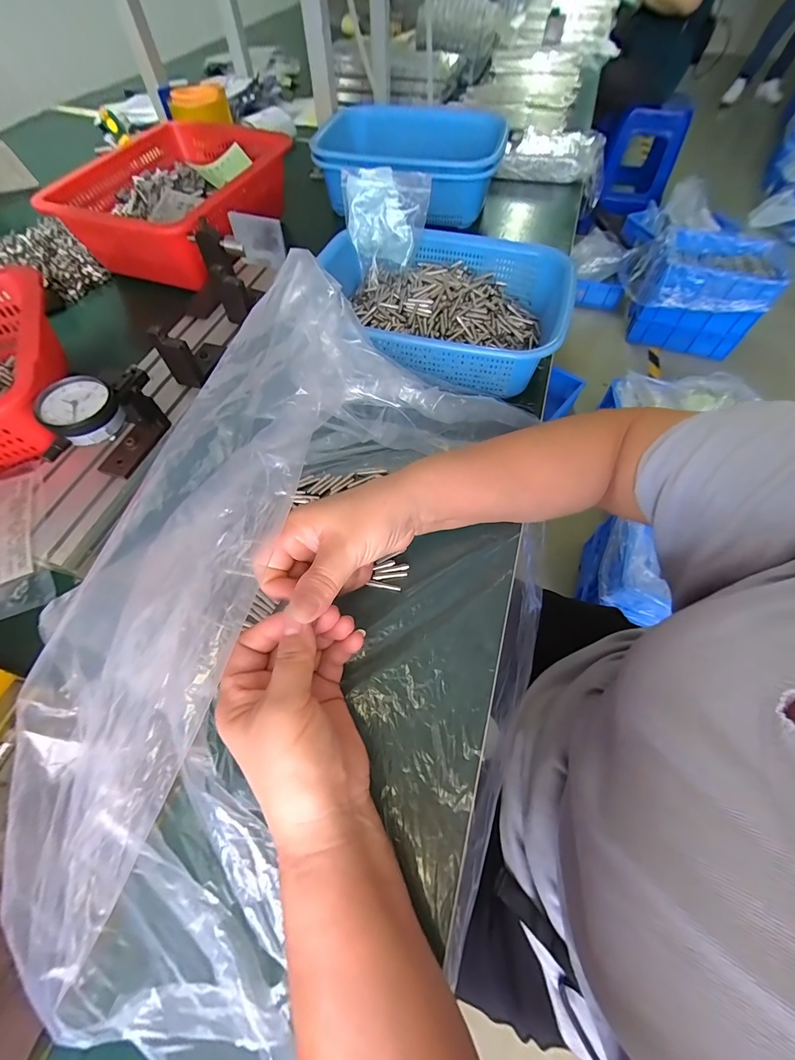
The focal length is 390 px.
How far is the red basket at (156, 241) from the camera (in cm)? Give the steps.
Edge pixels: (92, 253), (291, 140)
Real size ≈ 34.3 cm
Size in the image = √((291 − 92)² + (253 − 140)²) = 229 px
Depth = focal length × real size / size in the image = 390 × 34.3 / 229 = 58.4 cm
